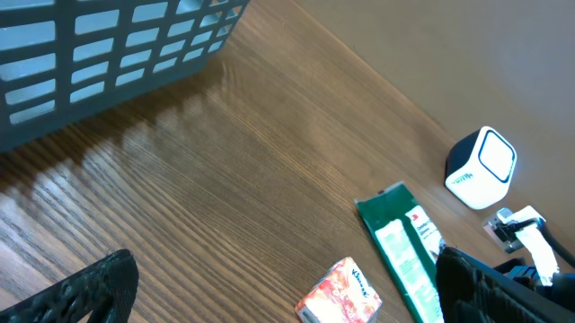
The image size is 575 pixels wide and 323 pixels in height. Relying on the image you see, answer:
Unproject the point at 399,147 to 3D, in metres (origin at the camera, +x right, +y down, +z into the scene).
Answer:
(0.191, -0.026, 0.503)

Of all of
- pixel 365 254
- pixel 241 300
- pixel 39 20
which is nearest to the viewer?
pixel 39 20

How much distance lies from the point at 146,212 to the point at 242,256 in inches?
3.57

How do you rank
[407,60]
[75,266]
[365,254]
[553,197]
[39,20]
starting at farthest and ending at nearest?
[553,197] → [407,60] → [365,254] → [75,266] → [39,20]

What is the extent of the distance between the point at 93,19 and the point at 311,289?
27.6 centimetres

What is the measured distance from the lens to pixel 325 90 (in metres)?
0.480

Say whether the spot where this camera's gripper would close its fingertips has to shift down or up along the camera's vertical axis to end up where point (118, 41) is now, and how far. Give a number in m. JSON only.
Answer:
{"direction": "up", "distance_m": 0.123}

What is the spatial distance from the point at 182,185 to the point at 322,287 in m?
0.159

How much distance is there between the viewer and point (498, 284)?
0.070 metres

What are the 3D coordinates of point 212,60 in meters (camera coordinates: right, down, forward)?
(-0.100, -0.134, 0.382)

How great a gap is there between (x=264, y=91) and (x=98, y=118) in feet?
0.671

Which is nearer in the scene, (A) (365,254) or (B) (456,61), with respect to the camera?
(A) (365,254)

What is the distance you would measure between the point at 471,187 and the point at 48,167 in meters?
0.563

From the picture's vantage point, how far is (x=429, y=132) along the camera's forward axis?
23.46 inches

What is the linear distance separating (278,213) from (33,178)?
0.681 ft

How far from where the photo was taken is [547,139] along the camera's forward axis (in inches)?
22.32

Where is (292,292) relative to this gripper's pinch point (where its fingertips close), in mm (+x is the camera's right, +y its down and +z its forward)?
(5, 87, 175)

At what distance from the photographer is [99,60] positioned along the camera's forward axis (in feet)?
0.704

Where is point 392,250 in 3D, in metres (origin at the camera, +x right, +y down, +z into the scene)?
(0.123, 0.105, 0.345)

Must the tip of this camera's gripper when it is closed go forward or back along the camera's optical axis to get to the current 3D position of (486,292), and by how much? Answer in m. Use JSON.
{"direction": "back", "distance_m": 0.025}

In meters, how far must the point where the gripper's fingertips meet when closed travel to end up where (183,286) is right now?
0.169

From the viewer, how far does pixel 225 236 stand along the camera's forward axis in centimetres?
26.6

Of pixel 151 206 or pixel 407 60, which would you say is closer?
pixel 151 206

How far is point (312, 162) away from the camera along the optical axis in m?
0.374

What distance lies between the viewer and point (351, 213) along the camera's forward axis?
1.191 feet

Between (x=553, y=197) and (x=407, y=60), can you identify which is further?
(x=553, y=197)

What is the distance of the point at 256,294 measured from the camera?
25.4 cm
